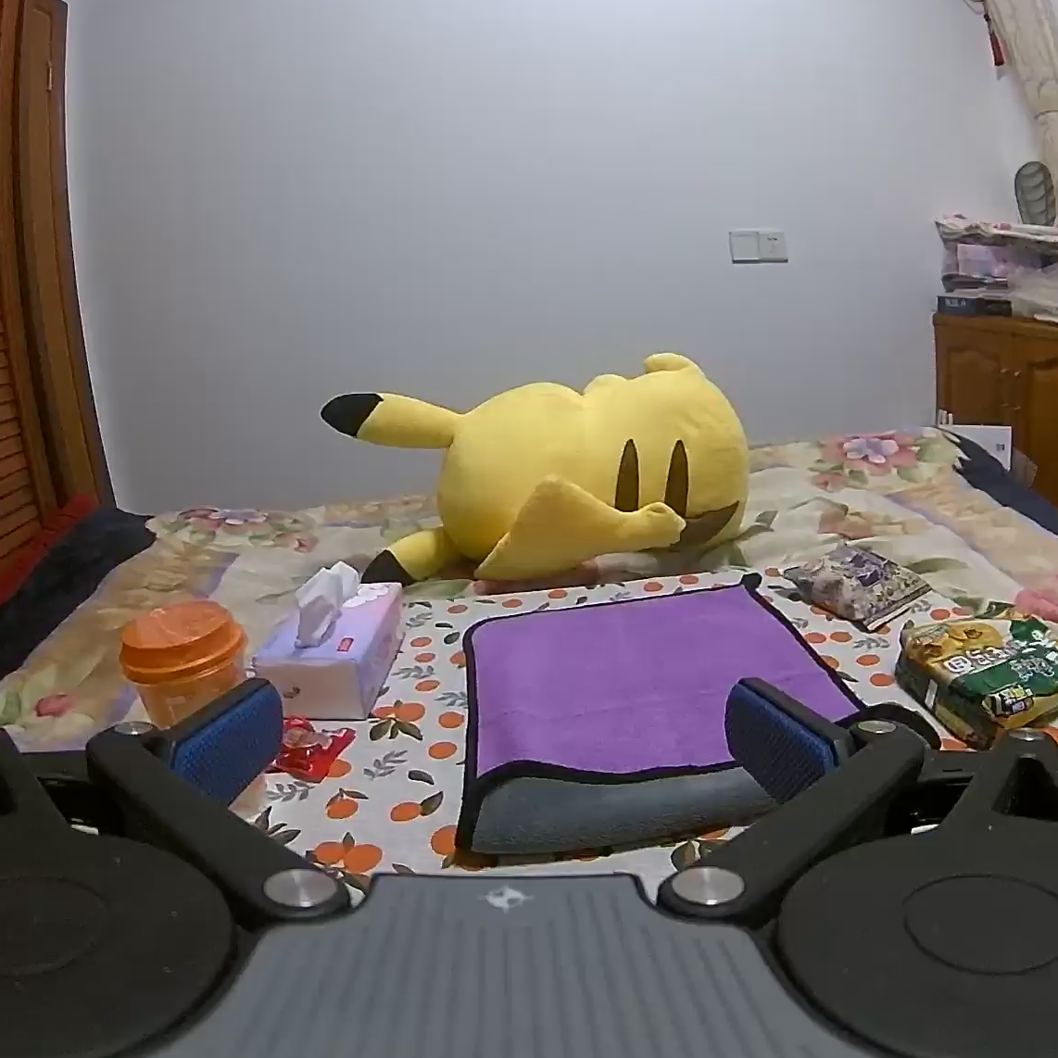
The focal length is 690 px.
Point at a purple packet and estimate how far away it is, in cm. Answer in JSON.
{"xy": [858, 581], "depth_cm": 60.5}
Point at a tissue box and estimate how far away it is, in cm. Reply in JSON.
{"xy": [337, 644], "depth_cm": 53.1}
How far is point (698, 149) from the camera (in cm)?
166.8
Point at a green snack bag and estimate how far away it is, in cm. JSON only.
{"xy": [995, 669], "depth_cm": 40.0}
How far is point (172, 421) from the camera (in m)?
1.861
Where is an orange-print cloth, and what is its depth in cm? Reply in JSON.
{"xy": [408, 719], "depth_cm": 52.1}
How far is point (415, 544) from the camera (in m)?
0.870
